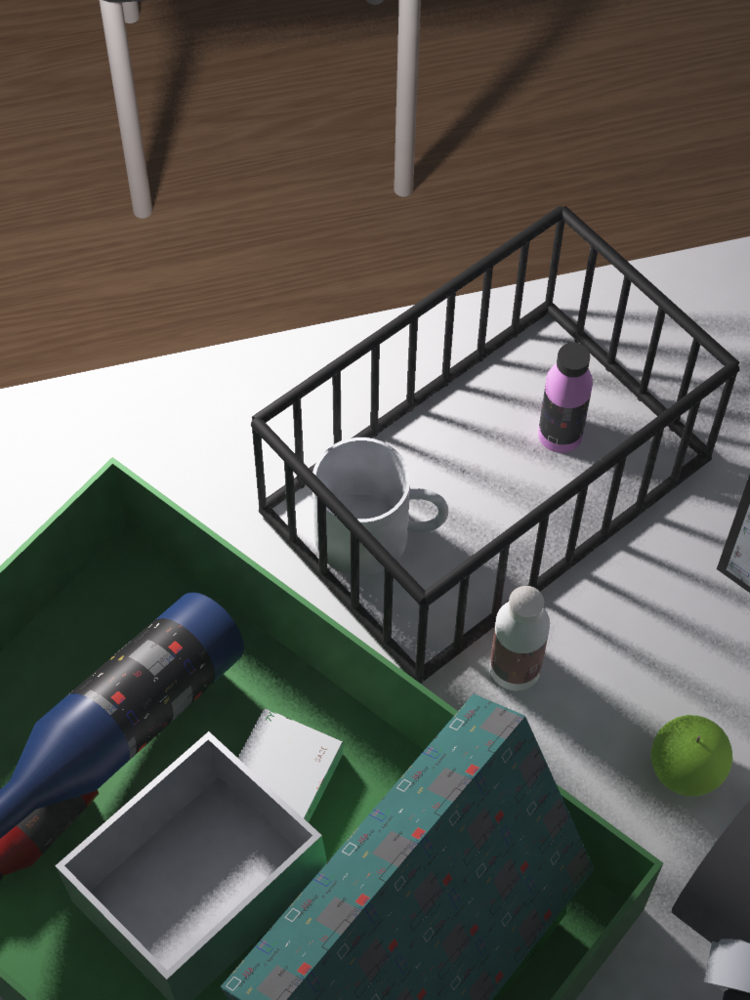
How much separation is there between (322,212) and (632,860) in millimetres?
1435

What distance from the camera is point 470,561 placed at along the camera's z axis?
1615 millimetres

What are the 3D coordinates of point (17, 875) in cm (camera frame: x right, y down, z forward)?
(-30.7, 32.2, 164.5)

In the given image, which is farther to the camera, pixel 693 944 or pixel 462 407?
pixel 462 407

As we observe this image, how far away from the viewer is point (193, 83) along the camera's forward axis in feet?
9.49

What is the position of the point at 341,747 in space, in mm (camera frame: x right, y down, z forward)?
(-30, 217, 1682)

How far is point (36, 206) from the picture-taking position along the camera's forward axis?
109.25 inches

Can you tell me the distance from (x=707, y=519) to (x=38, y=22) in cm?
159.0

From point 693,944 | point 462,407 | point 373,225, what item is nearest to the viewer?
point 693,944

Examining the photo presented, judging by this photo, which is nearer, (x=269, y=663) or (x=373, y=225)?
(x=269, y=663)

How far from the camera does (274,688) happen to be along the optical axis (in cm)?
173.4

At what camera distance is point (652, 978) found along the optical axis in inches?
63.32

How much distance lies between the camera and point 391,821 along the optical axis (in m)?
1.42

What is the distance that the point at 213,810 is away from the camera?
5.386 ft

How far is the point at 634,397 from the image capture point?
1896mm

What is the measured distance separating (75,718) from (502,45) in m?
1.67

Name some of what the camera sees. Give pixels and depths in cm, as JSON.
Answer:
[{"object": "bottle", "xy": [565, 399], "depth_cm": 178.2}, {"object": "mug", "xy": [368, 495], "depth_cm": 183.3}]

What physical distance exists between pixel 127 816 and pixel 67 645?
23.1cm
